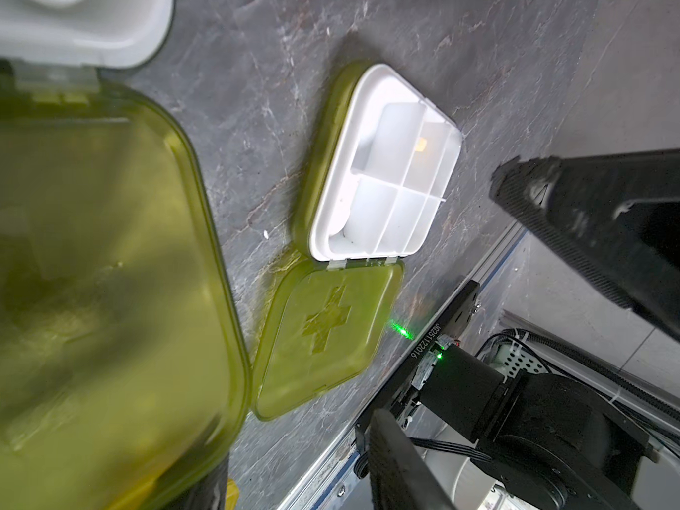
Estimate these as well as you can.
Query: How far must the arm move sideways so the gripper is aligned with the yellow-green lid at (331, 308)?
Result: 1.6 centimeters to the right
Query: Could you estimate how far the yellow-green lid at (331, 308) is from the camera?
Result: 16.5 centimeters
